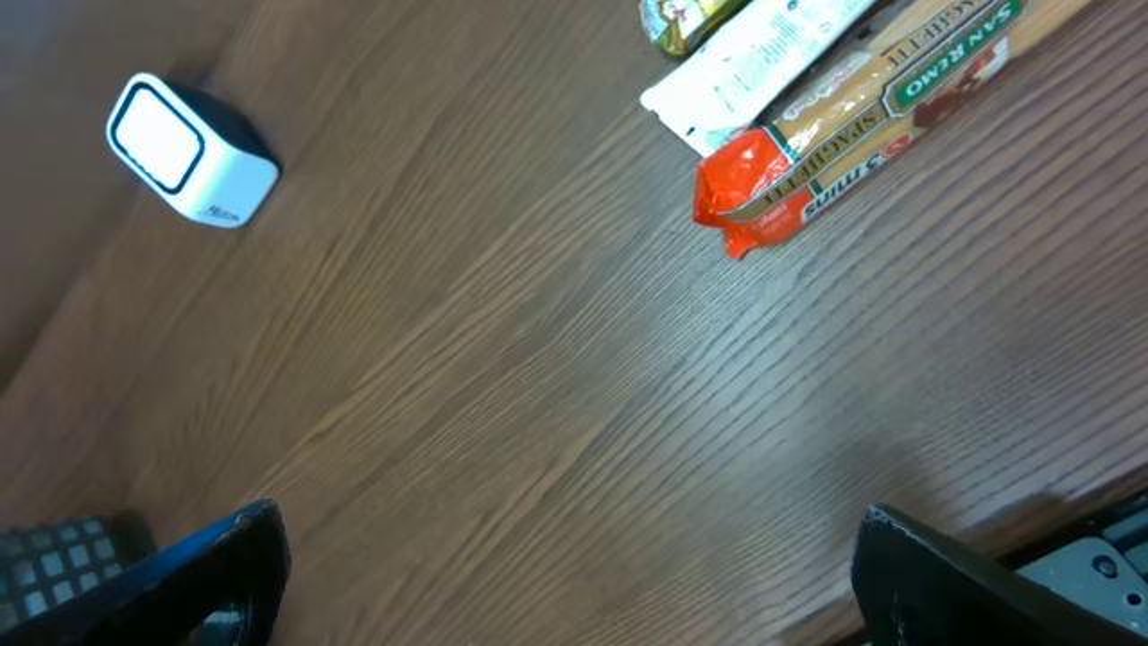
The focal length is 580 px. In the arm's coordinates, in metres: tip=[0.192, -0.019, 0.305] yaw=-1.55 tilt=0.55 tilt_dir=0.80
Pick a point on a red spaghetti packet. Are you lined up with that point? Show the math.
Red spaghetti packet: pixel (843, 133)
Where the gripper would land: (758, 353)
Gap right in the image ≈ 0.047 m
Gap up in the image ≈ 0.126 m
Image right, in the arm's axes = (cos(yaw), sin(yaw)) = (cos(-1.55), sin(-1.55)) = (0.021, -1.000)
Image up, in the arm's axes = (-sin(yaw), cos(yaw)) = (1.000, 0.021)
Move = gap right · image right + gap up · image up = 0.047 · (0.021, -1.000) + 0.126 · (1.000, 0.021) = (0.127, -0.044) m
Target = tip + move = (0.192, -0.019) + (0.127, -0.044) = (0.319, -0.063) m
Length of the move = √(0.127² + (-0.044)²) = 0.134 m
Lined up (within 0.02 m)? 0.134 ≥ 0.02, so no
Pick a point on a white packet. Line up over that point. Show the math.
White packet: pixel (763, 65)
Where the gripper would land: (758, 353)
Gap right in the image ≈ 0.003 m
Gap up in the image ≈ 0.178 m
Image right, in the arm's axes = (cos(yaw), sin(yaw)) = (cos(-1.55), sin(-1.55)) = (0.021, -1.000)
Image up, in the arm's axes = (-sin(yaw), cos(yaw)) = (1.000, 0.021)
Move = gap right · image right + gap up · image up = 0.003 · (0.021, -1.000) + 0.178 · (1.000, 0.021) = (0.178, 0.001) m
Target = tip + move = (0.192, -0.019) + (0.178, 0.001) = (0.370, -0.018) m
Length of the move = √(0.178² + 0.001²) = 0.178 m
Lined up to begin with (within 0.02 m)? 0.178 ≥ 0.02, so no
